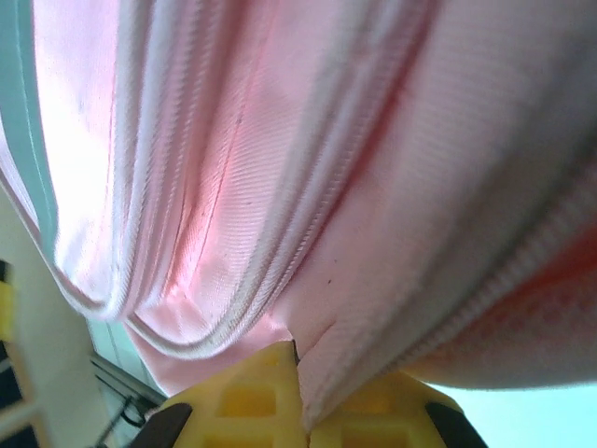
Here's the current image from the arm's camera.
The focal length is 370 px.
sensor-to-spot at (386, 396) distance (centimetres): 6.5
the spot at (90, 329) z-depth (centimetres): 64.4
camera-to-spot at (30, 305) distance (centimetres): 61.0
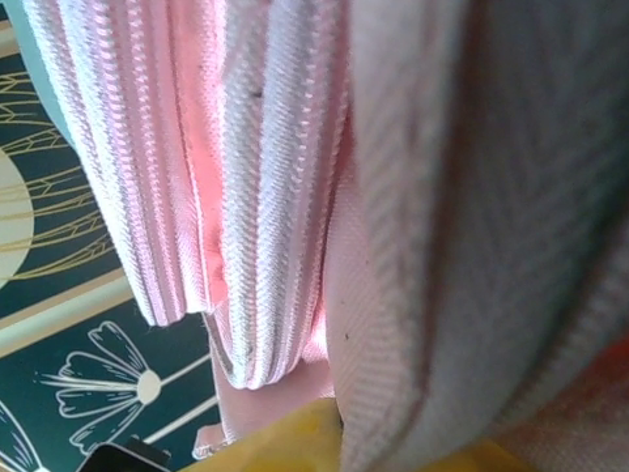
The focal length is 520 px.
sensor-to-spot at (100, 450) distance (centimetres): 24.5
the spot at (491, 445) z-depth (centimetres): 6.9
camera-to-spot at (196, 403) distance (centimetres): 69.3
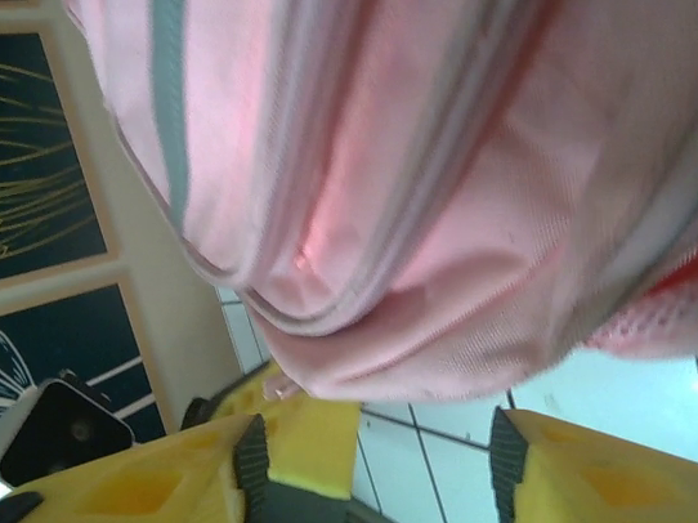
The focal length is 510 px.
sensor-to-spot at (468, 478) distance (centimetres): 31.2
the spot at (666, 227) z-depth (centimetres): 8.4
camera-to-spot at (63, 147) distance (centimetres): 67.8
